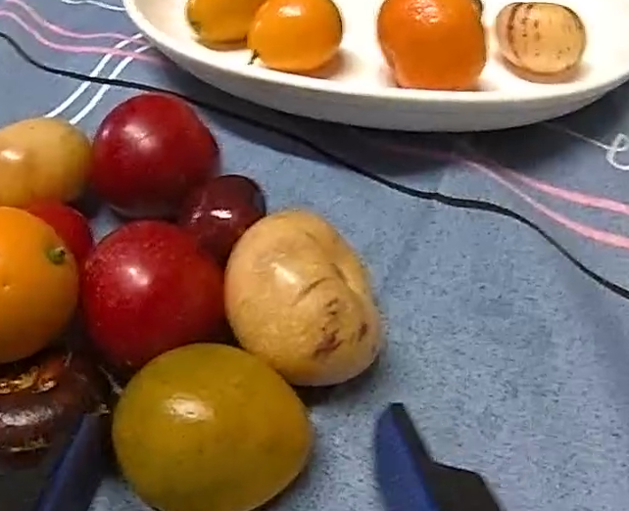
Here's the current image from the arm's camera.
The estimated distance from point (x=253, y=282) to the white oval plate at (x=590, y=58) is 20.3 cm.
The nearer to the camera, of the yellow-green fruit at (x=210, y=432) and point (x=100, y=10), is the yellow-green fruit at (x=210, y=432).
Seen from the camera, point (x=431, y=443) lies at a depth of 13.8 cm.
